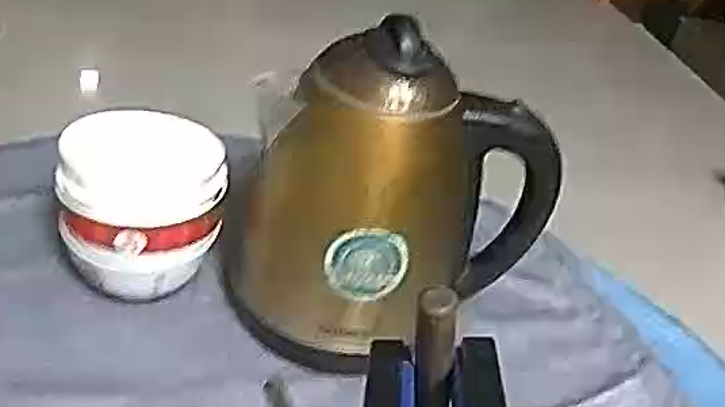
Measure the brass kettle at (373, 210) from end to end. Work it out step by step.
Actual size ≈ 21.9 cm
Edges: (265, 343), (470, 92)
Apparent size = sqrt((470 - 265)^2 + (343 - 92)^2) = 324 px
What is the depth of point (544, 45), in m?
2.86
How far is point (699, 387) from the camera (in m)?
0.63
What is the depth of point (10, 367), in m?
0.49
